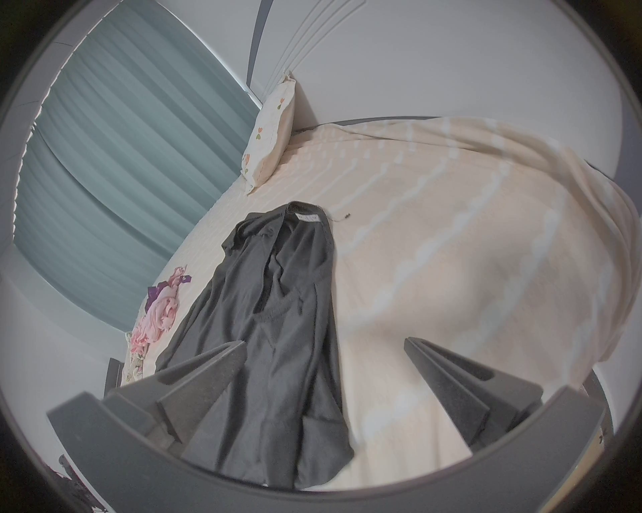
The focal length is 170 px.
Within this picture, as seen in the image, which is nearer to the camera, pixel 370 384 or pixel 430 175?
pixel 370 384

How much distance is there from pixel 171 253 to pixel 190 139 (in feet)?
3.593

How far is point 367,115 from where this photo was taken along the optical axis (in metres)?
0.331

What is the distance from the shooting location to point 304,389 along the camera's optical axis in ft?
0.407

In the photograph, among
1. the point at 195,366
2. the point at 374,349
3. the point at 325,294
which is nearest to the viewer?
the point at 195,366

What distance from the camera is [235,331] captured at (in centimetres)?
22.3

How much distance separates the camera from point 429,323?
0.375 feet

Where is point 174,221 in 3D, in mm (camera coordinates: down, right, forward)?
(-323, -1334, 1281)

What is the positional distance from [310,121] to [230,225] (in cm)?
50.4

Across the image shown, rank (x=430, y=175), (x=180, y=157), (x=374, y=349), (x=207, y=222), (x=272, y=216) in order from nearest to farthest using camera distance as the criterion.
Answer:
1. (x=374, y=349)
2. (x=430, y=175)
3. (x=272, y=216)
4. (x=207, y=222)
5. (x=180, y=157)

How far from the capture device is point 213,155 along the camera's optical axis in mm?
1170

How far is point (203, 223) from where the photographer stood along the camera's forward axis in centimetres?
91.3

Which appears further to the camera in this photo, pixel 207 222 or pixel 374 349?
pixel 207 222

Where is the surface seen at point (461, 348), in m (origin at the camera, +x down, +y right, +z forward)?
(0.064, 0.099, 0.092)

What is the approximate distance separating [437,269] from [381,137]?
0.308 meters

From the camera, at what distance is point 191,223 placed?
1369 mm

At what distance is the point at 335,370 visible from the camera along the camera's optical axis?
12.6 cm

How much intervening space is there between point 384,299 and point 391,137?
0.310 meters

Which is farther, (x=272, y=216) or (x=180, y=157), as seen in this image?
(x=180, y=157)

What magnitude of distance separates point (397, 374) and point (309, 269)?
0.140m

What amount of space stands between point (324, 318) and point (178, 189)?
1697 mm

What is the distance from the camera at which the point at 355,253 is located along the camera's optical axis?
0.193 meters

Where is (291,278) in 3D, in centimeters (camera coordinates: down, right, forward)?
(2.6, -3.6, 21.2)
